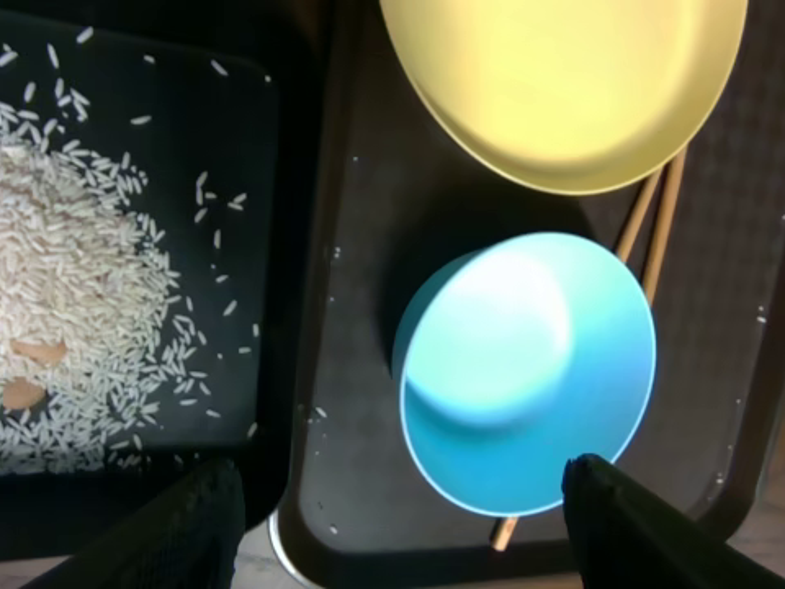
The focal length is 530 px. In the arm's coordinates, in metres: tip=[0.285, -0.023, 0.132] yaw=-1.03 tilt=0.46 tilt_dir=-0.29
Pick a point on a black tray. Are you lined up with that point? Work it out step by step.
Black tray: pixel (416, 206)
Where the gripper would land: (285, 327)
Error right in the picture ≈ 0.058 m
Error up in the picture ≈ 0.050 m
Picture right, in the arm's axes = (cos(yaw), sin(yaw)) = (cos(-1.03), sin(-1.03)) = (0.515, -0.857)
Picture up, in the arm's axes = (-sin(yaw), cos(yaw)) = (0.857, 0.515)
Move = error right × picture right + error up × picture up = 0.058 × (0.515, -0.857) + 0.050 × (0.857, 0.515) = (0.073, -0.024) m
New position = tip + move = (0.285, -0.023) + (0.073, -0.024) = (0.358, -0.047) m
Length of the move = √(0.073² + (-0.024)²) = 0.077 m
Lined up (within 0.02 m)? 0.077 ≥ 0.02, so no
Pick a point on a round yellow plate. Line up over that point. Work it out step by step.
Round yellow plate: pixel (568, 87)
Where the gripper would land: (285, 327)
Error right in the picture ≈ 0.131 m
Error up in the picture ≈ 0.107 m
Picture right, in the arm's axes = (cos(yaw), sin(yaw)) = (cos(-1.03), sin(-1.03)) = (0.515, -0.857)
Picture up, in the arm's axes = (-sin(yaw), cos(yaw)) = (0.857, 0.515)
Move = error right × picture right + error up × picture up = 0.131 × (0.515, -0.857) + 0.107 × (0.857, 0.515) = (0.159, -0.057) m
New position = tip + move = (0.285, -0.023) + (0.159, -0.057) = (0.444, -0.080) m
Length of the move = √(0.159² + (-0.057)²) = 0.169 m
Lined up before the move (within 0.02 m)? 0.169 ≥ 0.02, so no
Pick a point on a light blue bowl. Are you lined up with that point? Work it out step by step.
Light blue bowl: pixel (524, 346)
Where the gripper would land: (285, 327)
Error right in the picture ≈ 0.112 m
Error up in the picture ≈ -0.015 m
Picture right, in the arm's axes = (cos(yaw), sin(yaw)) = (cos(-1.03), sin(-1.03)) = (0.515, -0.857)
Picture up, in the arm's axes = (-sin(yaw), cos(yaw)) = (0.857, 0.515)
Move = error right × picture right + error up × picture up = 0.112 × (0.515, -0.857) + (-0.015) × (0.857, 0.515) = (0.045, -0.104) m
New position = tip + move = (0.285, -0.023) + (0.045, -0.104) = (0.330, -0.127) m
Length of the move = √(0.045² + (-0.104)²) = 0.113 m
Lined up (within 0.02 m)? 0.113 ≥ 0.02, so no
